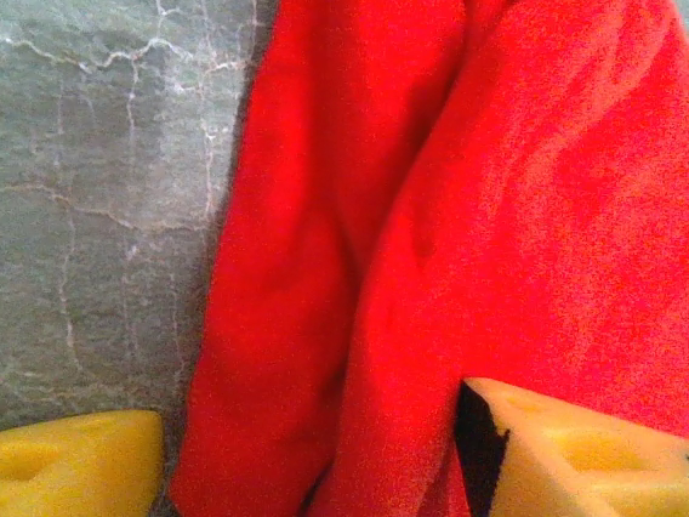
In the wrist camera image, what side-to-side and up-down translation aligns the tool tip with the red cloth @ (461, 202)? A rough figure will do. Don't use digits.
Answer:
three centimetres to the right, then four centimetres up
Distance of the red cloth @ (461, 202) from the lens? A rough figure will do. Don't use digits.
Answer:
eight centimetres
